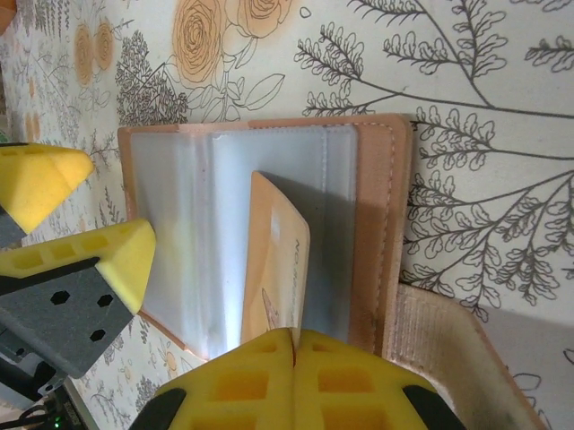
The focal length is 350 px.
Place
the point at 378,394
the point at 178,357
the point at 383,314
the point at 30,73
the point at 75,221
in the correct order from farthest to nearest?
1. the point at 30,73
2. the point at 75,221
3. the point at 178,357
4. the point at 383,314
5. the point at 378,394

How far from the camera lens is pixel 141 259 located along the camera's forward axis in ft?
0.520

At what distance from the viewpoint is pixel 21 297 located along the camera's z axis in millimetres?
118

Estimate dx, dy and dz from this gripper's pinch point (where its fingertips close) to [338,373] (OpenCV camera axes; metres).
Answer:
(0.009, -0.004, -0.023)

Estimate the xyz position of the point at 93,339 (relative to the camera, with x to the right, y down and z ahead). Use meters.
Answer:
(-0.083, 0.053, 0.147)

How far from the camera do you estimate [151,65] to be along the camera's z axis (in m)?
0.170

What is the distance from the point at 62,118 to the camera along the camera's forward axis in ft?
0.954

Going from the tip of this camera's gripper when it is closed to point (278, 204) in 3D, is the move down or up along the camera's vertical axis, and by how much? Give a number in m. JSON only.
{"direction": "up", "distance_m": 0.039}

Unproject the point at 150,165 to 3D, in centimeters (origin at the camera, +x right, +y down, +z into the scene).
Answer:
(-7.1, -2.5, 17.7)

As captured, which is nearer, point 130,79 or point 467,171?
point 467,171

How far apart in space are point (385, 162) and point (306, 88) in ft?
0.118

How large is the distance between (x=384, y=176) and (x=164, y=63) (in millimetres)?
126

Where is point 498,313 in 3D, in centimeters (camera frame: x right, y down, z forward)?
(4.4, 2.1, 7.4)

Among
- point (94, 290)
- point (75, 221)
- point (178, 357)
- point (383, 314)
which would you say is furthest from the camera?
point (75, 221)

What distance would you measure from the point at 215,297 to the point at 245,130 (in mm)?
72

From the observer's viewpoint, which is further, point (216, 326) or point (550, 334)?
point (216, 326)

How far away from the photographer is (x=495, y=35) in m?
0.068

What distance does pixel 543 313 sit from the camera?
68 mm

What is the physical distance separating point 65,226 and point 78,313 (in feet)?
0.741

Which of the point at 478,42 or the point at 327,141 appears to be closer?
the point at 478,42

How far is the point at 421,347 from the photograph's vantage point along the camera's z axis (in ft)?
0.287

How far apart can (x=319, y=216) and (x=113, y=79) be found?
0.569 feet

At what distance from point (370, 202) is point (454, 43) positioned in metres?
0.039

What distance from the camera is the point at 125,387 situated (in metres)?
0.256

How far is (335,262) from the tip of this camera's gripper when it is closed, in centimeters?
2.6

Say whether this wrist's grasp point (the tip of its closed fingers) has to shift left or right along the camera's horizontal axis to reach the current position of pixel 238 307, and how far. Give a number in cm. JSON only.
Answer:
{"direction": "left", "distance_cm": 2.2}

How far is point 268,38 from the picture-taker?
0.112m
